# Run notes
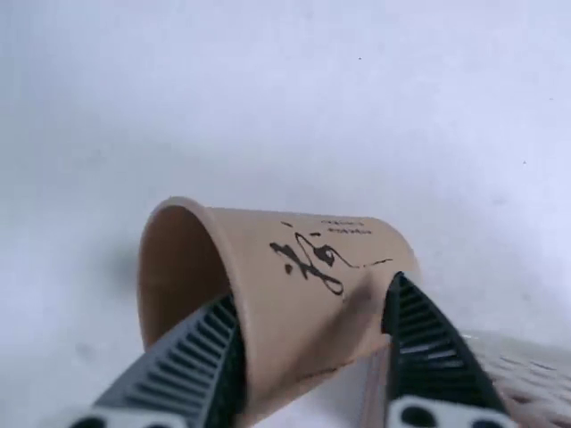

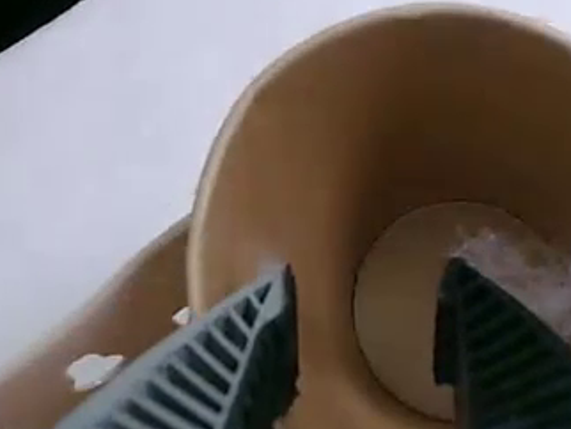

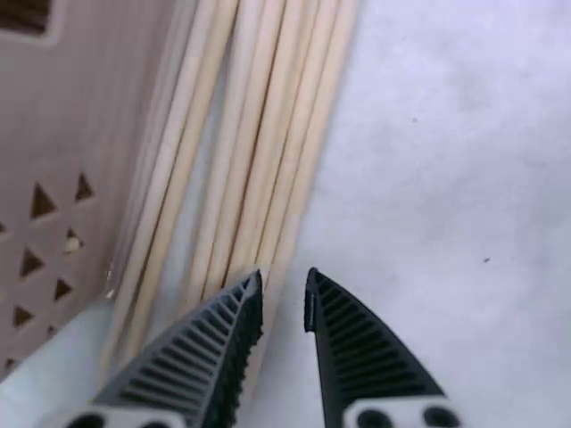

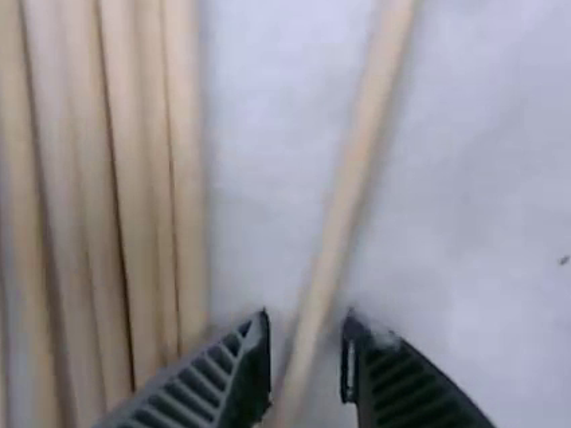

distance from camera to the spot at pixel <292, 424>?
Approximately 0.135 m.

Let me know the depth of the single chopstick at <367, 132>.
Approximately 0.109 m.

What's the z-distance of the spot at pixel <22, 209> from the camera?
Approximately 0.123 m.

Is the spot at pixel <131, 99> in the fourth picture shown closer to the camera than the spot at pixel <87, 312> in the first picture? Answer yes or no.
Yes.

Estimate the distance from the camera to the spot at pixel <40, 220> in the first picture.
Approximately 0.190 m.

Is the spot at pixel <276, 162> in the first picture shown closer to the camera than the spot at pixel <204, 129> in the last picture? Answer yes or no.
No.

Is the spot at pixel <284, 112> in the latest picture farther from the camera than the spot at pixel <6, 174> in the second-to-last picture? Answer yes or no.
Yes.

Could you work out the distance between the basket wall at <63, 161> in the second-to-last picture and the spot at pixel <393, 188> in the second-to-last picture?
Approximately 0.096 m.

